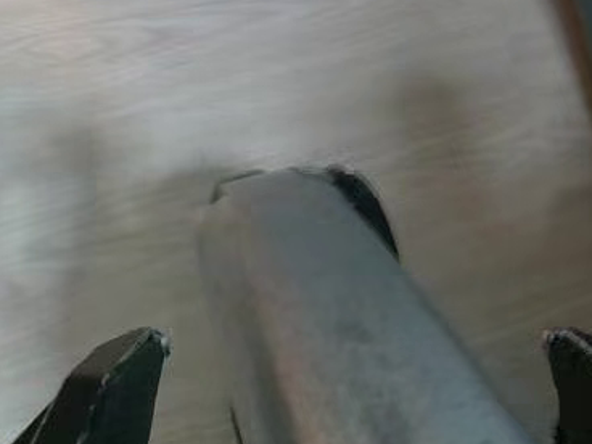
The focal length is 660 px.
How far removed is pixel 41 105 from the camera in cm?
55.1

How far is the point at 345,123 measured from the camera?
58.9 cm

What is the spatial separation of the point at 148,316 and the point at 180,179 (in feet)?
0.383

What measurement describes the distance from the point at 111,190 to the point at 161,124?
0.070 meters

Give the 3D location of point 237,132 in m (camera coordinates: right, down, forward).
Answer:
(-0.051, -0.077, 0.569)

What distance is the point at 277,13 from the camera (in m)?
0.601

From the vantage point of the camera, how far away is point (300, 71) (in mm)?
592

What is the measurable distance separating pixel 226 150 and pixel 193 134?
3.0 cm

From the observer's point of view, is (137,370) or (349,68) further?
(349,68)

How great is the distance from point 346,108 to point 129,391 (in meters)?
0.518

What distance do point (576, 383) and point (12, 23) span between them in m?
0.577

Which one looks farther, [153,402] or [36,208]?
[36,208]

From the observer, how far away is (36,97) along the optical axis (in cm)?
55.2

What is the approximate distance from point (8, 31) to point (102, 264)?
0.217 metres

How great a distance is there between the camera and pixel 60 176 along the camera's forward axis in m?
0.539

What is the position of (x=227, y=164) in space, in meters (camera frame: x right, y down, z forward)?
(-0.058, -0.048, 0.562)

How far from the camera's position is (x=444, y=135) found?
0.608 metres

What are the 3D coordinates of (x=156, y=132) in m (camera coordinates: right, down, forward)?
(-0.117, -0.075, 0.559)

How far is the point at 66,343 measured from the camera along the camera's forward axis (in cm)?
50.6

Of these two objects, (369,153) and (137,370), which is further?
(369,153)

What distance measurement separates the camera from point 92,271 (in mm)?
521
